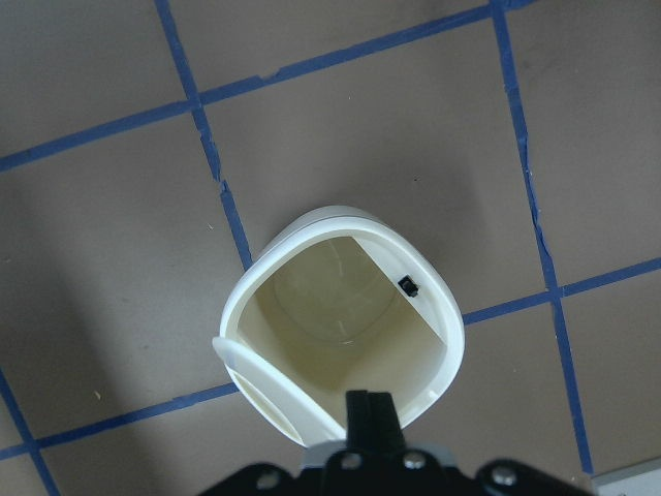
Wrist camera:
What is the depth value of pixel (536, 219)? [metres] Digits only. 0.40
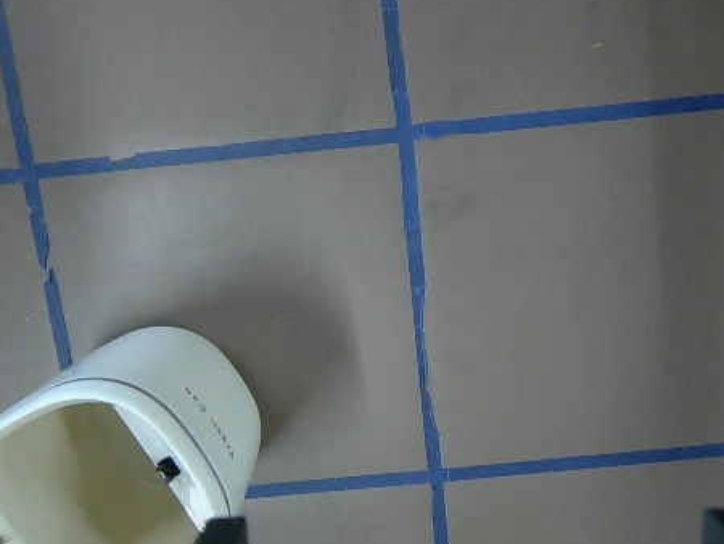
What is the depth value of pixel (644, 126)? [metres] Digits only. 0.46
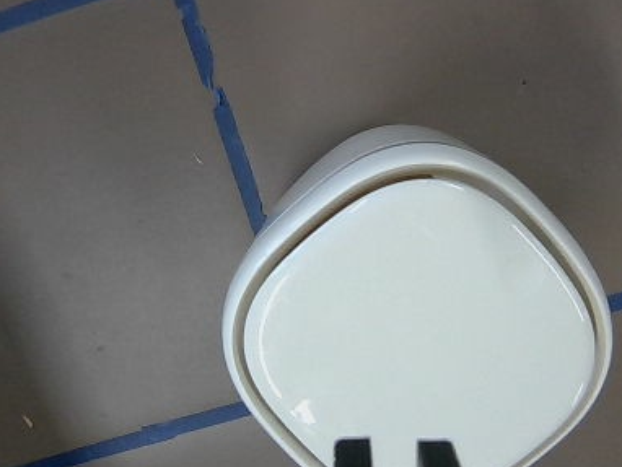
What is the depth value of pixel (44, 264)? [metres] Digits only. 0.41
